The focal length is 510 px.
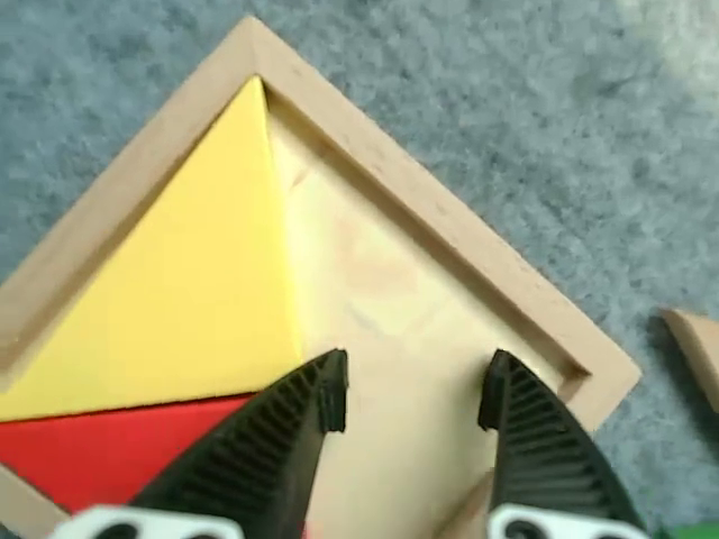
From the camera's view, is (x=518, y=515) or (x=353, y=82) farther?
(x=353, y=82)

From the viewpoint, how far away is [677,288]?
131 mm

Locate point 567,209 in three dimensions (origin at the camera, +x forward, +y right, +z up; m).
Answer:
(0.128, 0.049, 0.015)

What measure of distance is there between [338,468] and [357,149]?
0.075m

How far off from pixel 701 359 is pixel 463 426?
2.35 inches

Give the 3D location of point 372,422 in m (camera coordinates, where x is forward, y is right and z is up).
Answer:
(0.122, 0.000, -0.037)

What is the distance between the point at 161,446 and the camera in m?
0.113

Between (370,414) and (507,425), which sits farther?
(370,414)

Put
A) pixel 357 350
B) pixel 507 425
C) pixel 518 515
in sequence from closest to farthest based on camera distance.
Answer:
1. pixel 518 515
2. pixel 507 425
3. pixel 357 350

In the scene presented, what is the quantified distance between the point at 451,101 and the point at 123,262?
85mm

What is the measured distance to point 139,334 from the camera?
0.368 feet

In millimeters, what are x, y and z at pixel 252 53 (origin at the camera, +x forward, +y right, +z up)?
(111, -26, 48)

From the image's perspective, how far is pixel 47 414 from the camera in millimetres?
111

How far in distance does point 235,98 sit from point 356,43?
3.3 cm

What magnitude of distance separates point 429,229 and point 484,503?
0.218 feet

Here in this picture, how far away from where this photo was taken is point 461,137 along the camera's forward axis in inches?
4.91

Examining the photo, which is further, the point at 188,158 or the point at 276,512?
the point at 188,158

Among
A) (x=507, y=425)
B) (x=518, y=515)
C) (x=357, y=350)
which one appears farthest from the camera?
(x=357, y=350)

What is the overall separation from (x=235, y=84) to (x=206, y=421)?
0.075 metres

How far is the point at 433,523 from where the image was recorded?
124 mm

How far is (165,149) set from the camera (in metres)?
0.110

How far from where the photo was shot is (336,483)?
0.399ft

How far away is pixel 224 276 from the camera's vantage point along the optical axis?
11.3cm
